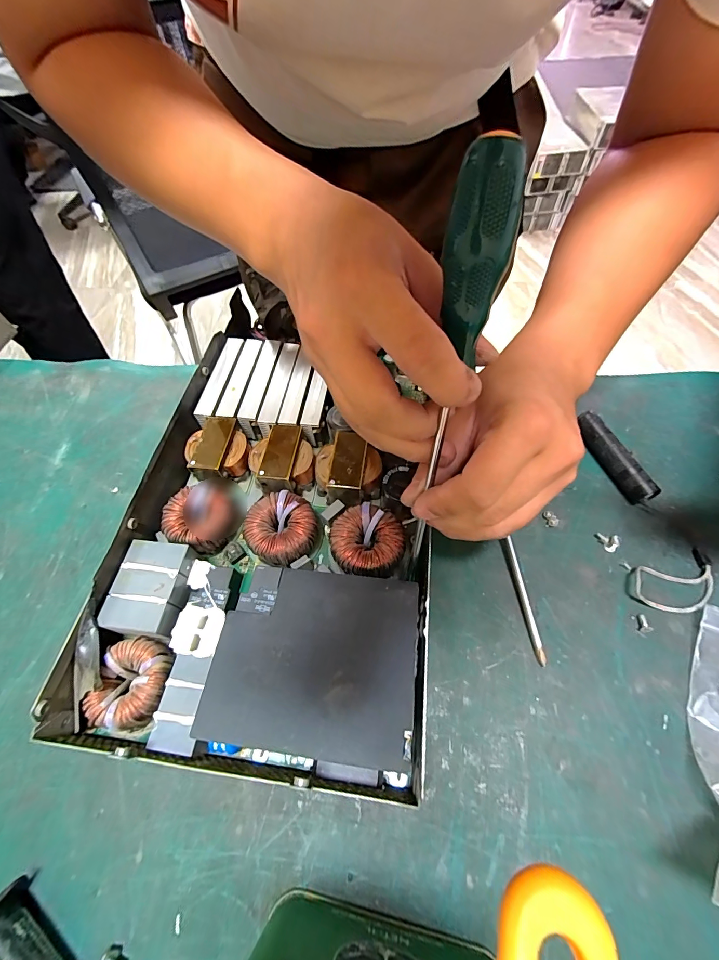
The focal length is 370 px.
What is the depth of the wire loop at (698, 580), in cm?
25.5
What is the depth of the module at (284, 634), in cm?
27.4
